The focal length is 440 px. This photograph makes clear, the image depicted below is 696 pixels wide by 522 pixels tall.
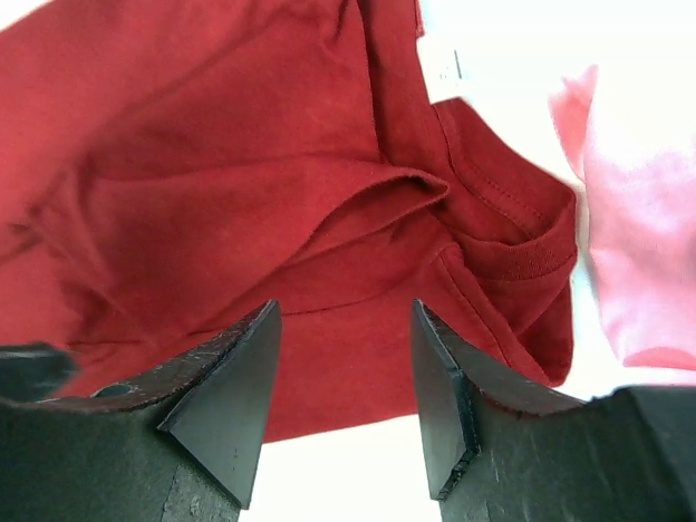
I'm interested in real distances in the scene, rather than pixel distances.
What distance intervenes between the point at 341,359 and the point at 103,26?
0.21 metres

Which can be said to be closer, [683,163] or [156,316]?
[683,163]

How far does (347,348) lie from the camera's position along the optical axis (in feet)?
0.74

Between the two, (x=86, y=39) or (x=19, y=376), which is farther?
(x=86, y=39)

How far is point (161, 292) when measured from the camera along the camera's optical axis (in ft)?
0.78

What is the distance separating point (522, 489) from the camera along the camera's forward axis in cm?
5.4

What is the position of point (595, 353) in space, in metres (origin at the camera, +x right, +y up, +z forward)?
(0.115, -0.043, 0.201)

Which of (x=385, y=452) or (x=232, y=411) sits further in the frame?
(x=385, y=452)

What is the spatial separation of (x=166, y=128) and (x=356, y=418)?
0.593 ft

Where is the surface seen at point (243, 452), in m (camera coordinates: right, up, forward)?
(-0.025, -0.046, 0.105)

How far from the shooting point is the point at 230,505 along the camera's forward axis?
95 millimetres

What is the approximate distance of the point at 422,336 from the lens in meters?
0.12

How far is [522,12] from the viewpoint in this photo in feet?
0.62

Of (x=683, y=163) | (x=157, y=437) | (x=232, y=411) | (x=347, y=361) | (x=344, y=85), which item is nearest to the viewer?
(x=157, y=437)

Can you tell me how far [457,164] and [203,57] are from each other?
136 mm

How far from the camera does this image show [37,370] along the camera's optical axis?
0.18 metres

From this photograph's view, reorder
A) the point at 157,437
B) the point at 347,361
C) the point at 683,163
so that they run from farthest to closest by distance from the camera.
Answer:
the point at 347,361 > the point at 683,163 > the point at 157,437

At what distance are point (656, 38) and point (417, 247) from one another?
13.3 cm

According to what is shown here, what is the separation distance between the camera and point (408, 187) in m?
0.19

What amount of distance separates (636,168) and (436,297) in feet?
0.31

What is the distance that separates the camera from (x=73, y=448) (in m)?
0.05

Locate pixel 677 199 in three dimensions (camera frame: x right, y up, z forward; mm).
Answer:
(127, 24, 164)

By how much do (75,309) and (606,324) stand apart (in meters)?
0.29
